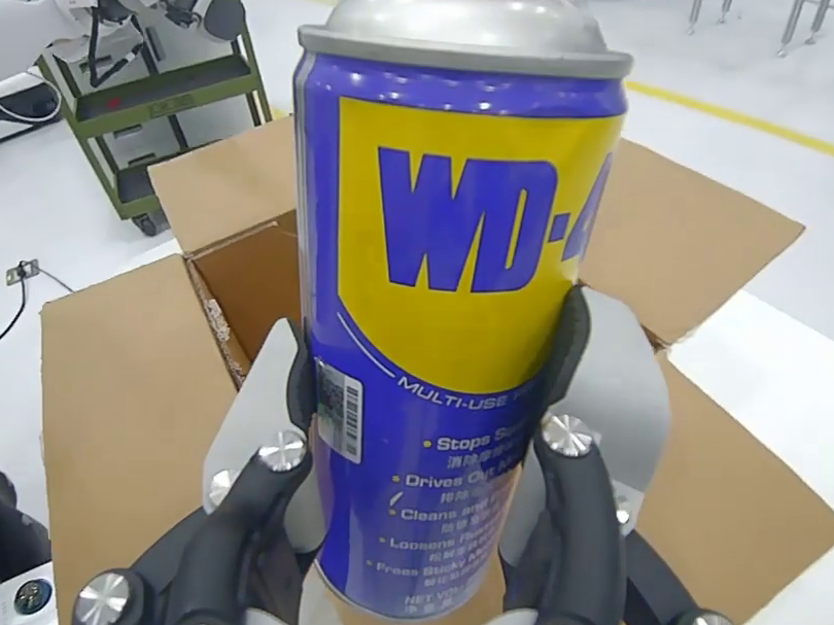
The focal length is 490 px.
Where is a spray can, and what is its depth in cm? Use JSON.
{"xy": [461, 105], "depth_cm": 7.2}
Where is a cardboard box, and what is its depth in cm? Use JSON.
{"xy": [146, 354], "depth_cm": 34.0}
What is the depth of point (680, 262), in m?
0.32
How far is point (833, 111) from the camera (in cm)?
209.8
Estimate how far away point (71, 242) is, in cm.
188.6
